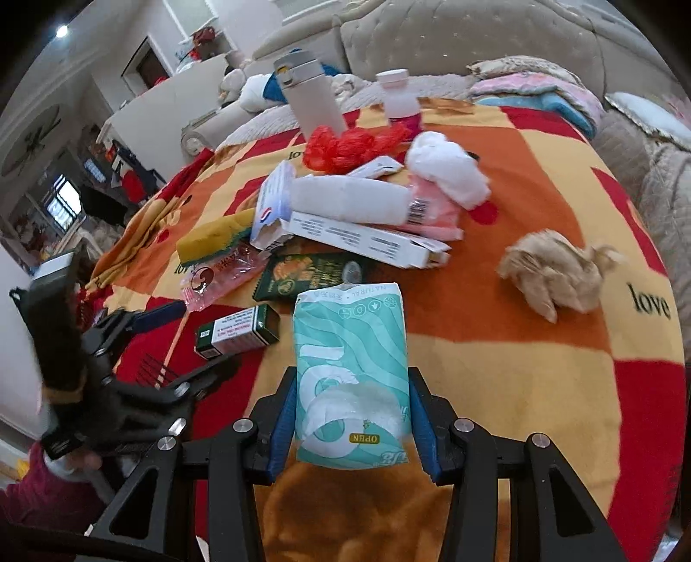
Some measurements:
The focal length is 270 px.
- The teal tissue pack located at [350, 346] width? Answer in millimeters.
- approx. 46mm
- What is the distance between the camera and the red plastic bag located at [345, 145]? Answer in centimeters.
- approx. 26.4cm
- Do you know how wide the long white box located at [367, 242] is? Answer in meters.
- approx. 0.020m
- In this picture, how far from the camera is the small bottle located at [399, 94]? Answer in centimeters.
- approx. 25.2cm
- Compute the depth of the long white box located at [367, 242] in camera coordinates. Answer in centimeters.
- approx. 17.4cm
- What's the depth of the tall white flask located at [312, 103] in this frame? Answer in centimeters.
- approx. 27.8cm
